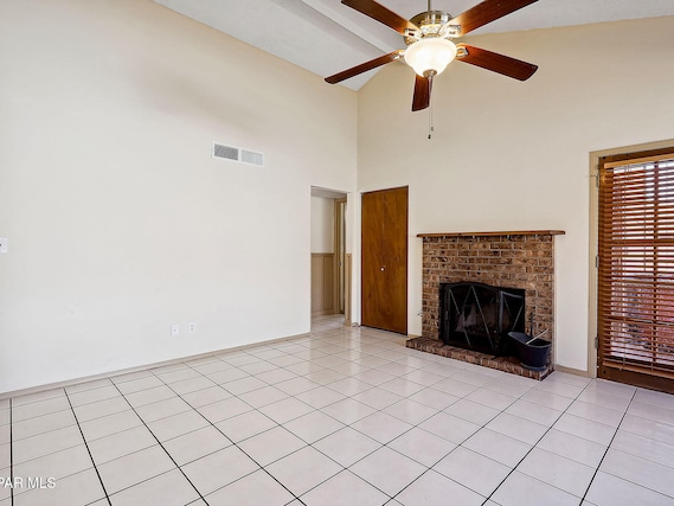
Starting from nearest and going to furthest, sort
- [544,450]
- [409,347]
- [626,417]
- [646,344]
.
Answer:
[544,450]
[626,417]
[646,344]
[409,347]

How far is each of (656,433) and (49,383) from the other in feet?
15.4

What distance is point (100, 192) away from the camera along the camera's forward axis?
11.1ft

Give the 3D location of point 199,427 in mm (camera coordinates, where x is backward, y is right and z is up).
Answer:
(-2488, -932, -1189)

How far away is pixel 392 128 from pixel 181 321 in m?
3.70

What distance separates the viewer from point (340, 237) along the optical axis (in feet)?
21.3

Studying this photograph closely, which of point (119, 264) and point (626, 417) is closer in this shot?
point (626, 417)

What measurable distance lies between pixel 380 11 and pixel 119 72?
2.69m

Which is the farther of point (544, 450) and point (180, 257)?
point (180, 257)

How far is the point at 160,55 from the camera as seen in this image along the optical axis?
370 centimetres

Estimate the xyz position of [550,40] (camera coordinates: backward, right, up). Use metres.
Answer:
(-3.51, 2.15, 2.13)

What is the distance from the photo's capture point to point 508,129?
386 centimetres

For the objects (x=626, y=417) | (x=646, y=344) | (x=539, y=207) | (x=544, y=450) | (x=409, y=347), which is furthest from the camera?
(x=409, y=347)

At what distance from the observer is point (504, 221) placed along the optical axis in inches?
154

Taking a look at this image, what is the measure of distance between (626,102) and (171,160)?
4.37m

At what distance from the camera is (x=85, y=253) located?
3.32 m

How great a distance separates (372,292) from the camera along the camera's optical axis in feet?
18.0

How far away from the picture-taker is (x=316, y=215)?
20.8 feet

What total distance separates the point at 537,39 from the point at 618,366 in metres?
3.30

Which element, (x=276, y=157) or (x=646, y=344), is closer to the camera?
(x=646, y=344)

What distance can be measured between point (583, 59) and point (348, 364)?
3774 millimetres

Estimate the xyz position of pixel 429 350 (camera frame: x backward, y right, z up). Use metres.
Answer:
(-4.16, 1.09, -1.14)

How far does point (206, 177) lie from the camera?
4027 mm
